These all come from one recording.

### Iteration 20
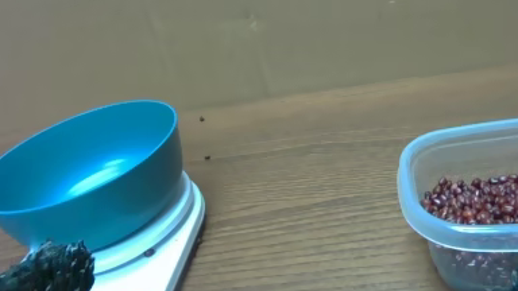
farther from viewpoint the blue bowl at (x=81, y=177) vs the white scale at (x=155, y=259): The blue bowl.
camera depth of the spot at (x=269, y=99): 642 mm.
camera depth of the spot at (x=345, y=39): 578 mm.
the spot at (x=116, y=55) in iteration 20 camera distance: 667 mm.
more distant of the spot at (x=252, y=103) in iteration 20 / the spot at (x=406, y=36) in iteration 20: The spot at (x=252, y=103) in iteration 20.

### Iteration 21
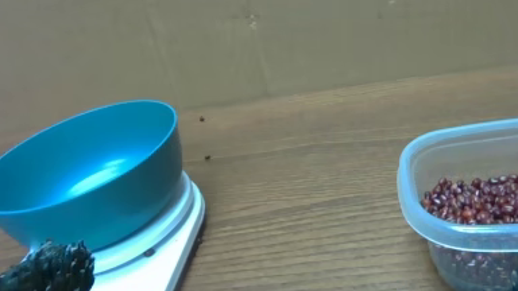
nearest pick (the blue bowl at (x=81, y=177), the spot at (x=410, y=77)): The blue bowl at (x=81, y=177).
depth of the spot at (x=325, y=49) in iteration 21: 591 mm.
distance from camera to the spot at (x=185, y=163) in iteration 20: 537 mm.
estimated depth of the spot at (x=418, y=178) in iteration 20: 318 mm.
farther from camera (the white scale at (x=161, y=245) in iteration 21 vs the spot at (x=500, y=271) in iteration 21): The white scale at (x=161, y=245) in iteration 21.
